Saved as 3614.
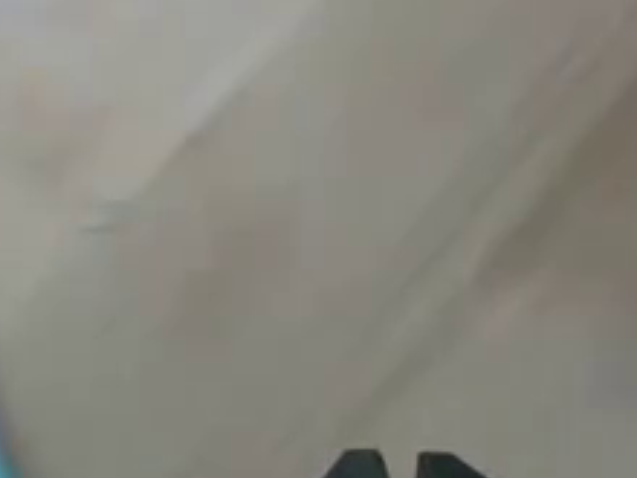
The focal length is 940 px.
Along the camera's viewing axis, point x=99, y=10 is 20.4cm out.
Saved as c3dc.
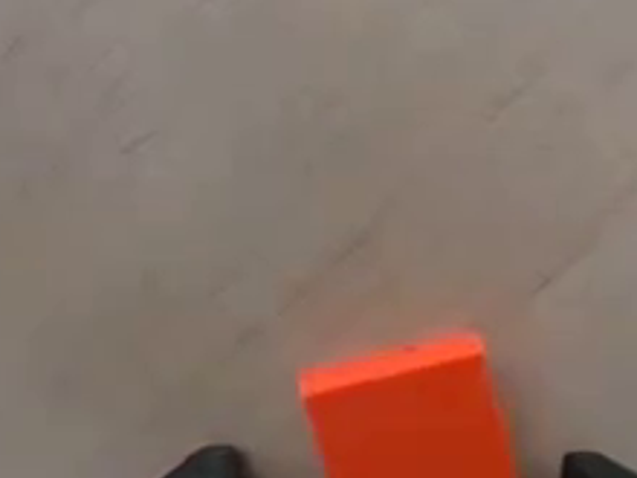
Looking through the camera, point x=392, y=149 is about 8.8cm away.
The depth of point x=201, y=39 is 8.6cm.
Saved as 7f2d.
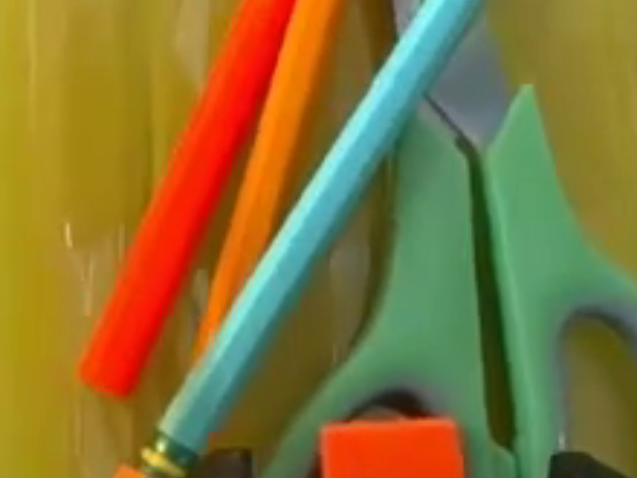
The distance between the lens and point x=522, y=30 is 16.8cm.
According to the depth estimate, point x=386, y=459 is 10.9cm from the camera.
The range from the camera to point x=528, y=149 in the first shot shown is 19.7cm.
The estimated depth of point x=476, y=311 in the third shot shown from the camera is 13.3cm.
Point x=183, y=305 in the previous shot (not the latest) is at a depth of 9.1cm.
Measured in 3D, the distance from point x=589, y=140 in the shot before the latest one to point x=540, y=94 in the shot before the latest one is 0.6cm.
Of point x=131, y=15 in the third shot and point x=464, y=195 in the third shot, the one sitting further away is point x=131, y=15 in the third shot.
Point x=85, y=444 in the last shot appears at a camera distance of 14.2cm.
